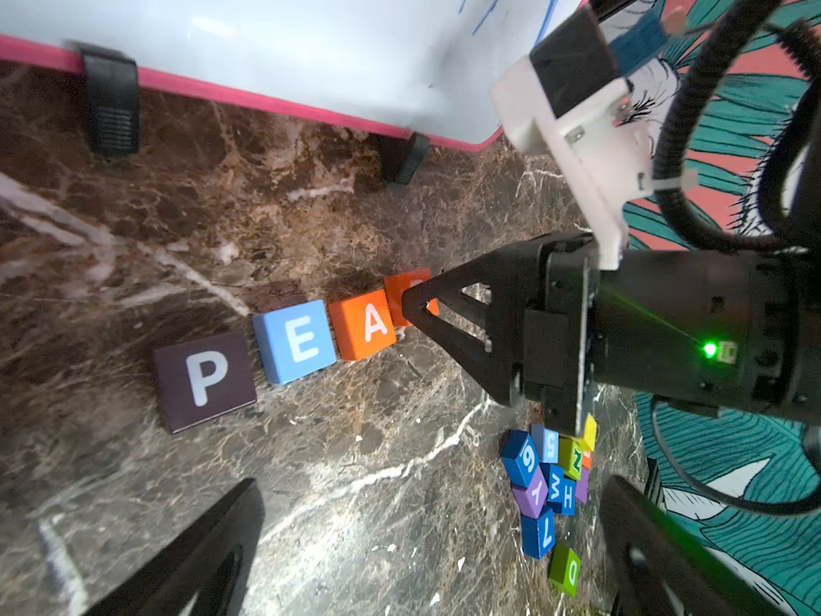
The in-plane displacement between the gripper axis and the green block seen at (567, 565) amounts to 0.126 metres to the right and 0.259 metres down.
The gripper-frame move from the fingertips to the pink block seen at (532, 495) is 0.086 metres to the right, 0.177 metres down and 0.125 metres forward.
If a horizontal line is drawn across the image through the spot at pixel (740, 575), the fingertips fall above it.
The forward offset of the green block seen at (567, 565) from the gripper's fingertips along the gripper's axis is 0.116 metres.
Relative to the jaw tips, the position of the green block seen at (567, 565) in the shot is lower.
